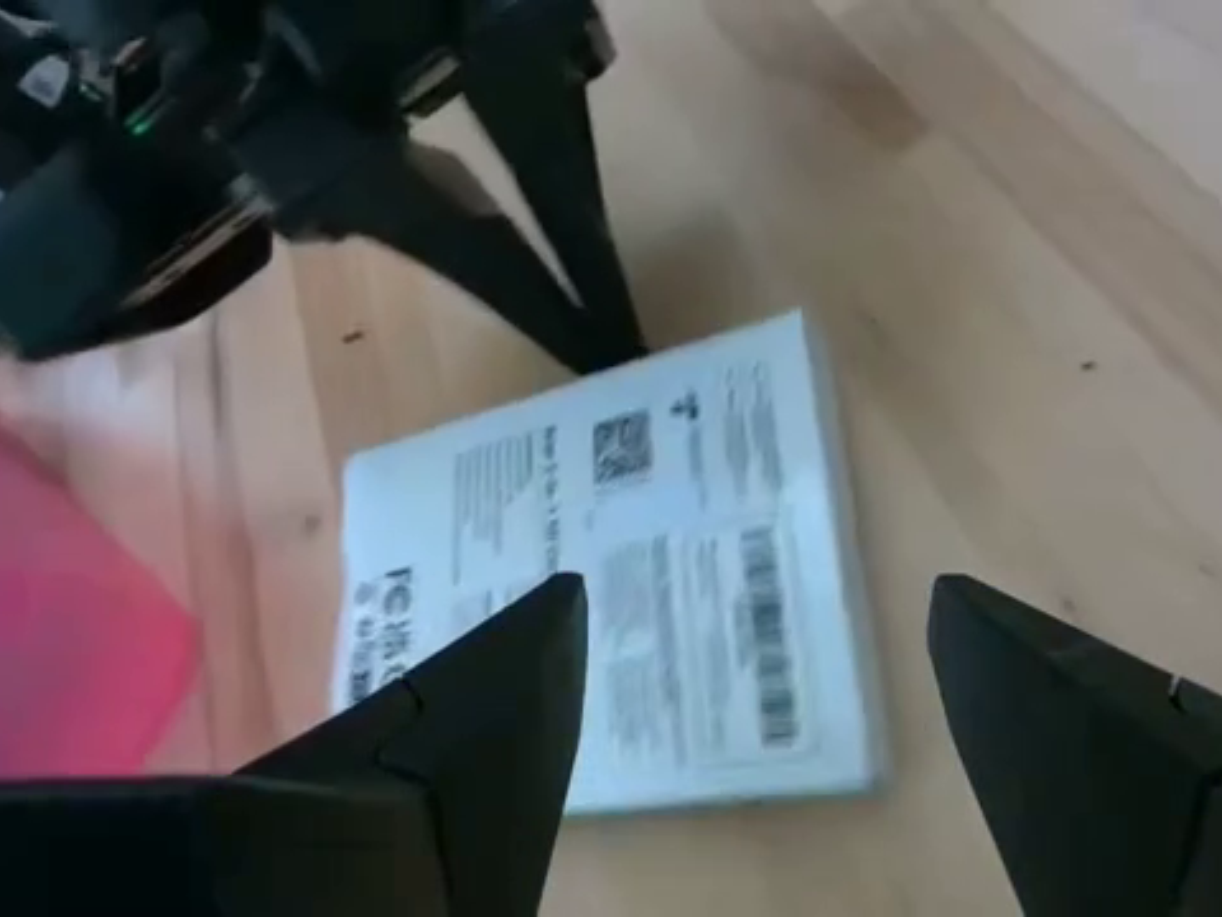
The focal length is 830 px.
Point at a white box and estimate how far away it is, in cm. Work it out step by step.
Location: (655, 480)
Edges: (564, 388), (619, 809)
Size in the image = √((619 − 564)² + (809 − 388)²) = 425 px
Real size ≈ 9.0 cm
Depth = focal length × real size / size in the image = 830 × 9.0 / 425 = 17.6 cm
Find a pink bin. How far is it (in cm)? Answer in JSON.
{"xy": [31, 683], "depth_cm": 19.5}
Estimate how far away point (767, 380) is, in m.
0.17
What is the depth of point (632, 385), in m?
0.18
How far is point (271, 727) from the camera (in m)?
0.21
